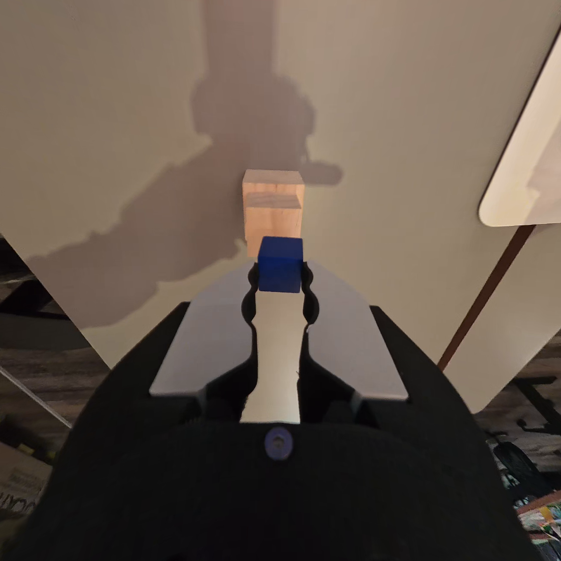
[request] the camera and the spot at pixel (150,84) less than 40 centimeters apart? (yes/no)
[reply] yes
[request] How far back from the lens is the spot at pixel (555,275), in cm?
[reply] 32 centimeters
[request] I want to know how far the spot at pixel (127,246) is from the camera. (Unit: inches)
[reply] 11 inches
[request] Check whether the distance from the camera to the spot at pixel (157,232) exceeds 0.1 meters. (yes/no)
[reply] yes
